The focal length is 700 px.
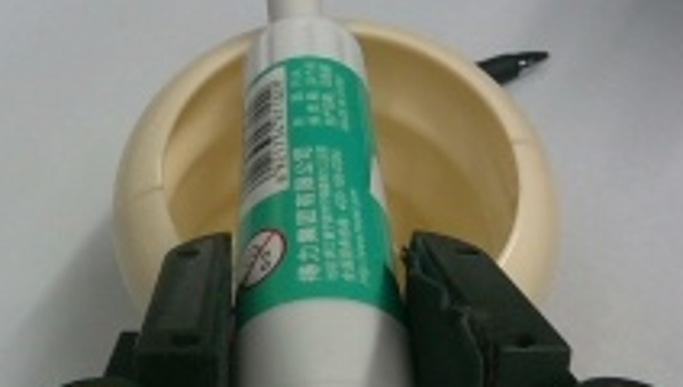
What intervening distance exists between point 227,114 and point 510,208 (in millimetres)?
73

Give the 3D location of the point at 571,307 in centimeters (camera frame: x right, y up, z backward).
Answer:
(8.0, -4.1, -25.4)

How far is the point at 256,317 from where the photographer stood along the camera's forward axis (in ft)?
0.305

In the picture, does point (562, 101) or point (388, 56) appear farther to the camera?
point (562, 101)

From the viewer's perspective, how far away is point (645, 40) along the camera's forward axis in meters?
0.326

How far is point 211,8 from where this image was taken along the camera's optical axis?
0.310m

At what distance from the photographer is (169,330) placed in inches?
3.03

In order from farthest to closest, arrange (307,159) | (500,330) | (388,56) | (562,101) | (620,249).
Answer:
(562,101), (620,249), (388,56), (307,159), (500,330)

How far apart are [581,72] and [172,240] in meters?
0.226

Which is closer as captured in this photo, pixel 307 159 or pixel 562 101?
pixel 307 159

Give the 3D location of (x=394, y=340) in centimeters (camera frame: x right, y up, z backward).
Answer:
(0.7, -2.0, -9.4)

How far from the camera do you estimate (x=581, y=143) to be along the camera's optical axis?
0.293 m

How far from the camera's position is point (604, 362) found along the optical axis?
24.4 centimetres

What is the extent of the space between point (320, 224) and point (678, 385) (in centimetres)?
19.4

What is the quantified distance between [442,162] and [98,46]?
16.8cm

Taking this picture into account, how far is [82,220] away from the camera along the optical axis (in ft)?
0.818

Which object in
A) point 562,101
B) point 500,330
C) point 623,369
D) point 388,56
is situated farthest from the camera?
point 562,101

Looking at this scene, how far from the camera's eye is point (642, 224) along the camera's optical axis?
0.276 metres

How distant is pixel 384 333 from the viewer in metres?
0.094

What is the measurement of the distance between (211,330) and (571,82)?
0.861ft

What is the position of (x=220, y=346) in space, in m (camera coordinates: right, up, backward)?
(-0.014, -0.017, -0.077)

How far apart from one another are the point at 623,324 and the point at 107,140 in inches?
7.91

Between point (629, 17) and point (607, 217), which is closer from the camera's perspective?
point (607, 217)
